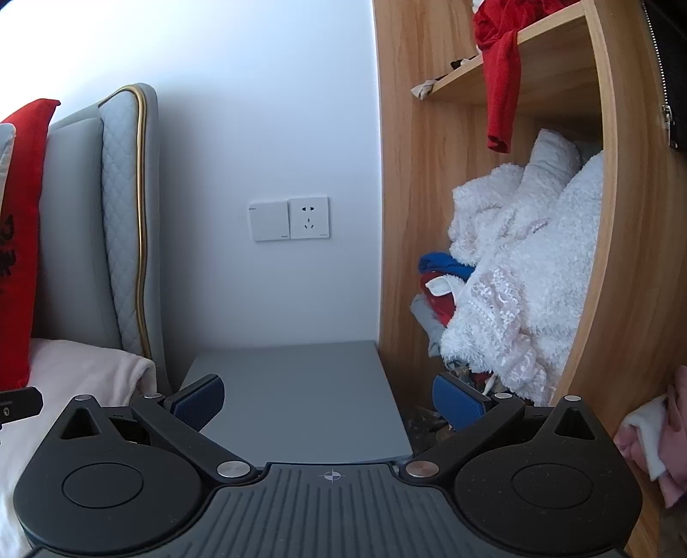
Work out which of the spot at (x=379, y=62) and the spot at (x=459, y=456) is closer to the camera.
the spot at (x=459, y=456)
How much distance separates the camera from the spot at (x=475, y=124)?
59.7 centimetres
what depth is the spot at (x=337, y=64) at
53.6 centimetres
